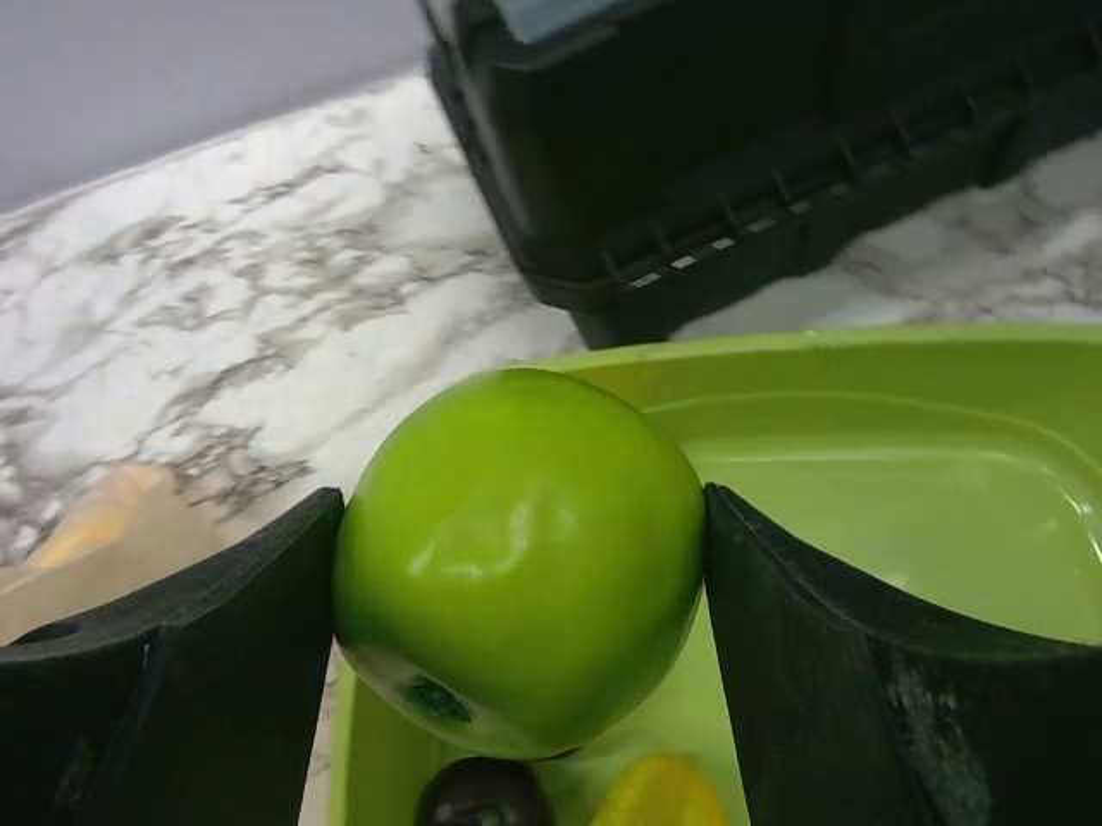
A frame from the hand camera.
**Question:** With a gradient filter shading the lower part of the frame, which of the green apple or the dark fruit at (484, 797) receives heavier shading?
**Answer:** the dark fruit

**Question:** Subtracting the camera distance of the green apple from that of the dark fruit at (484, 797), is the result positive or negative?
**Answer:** positive

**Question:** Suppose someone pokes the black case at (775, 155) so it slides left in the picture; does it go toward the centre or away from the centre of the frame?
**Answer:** toward the centre

